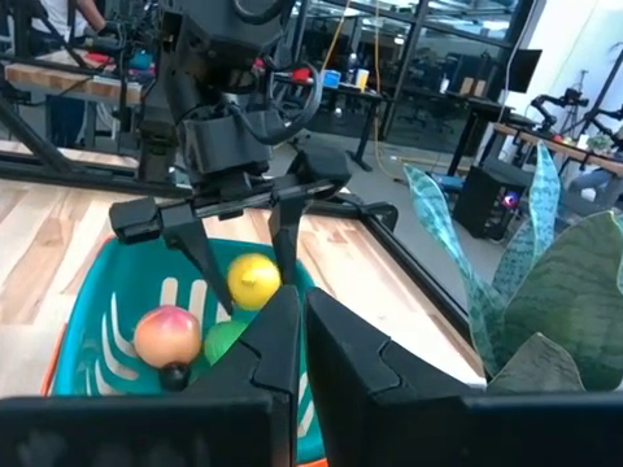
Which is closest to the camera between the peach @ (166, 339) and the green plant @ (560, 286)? green plant
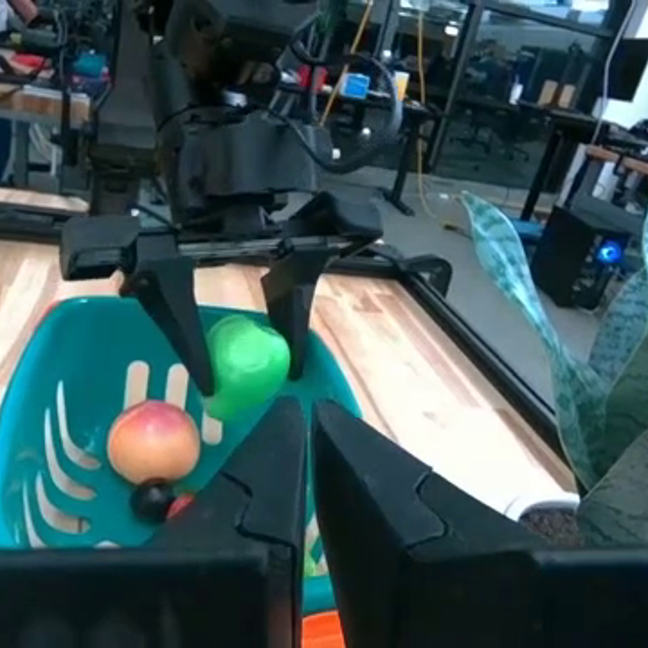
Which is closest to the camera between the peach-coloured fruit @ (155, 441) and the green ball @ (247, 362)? green ball
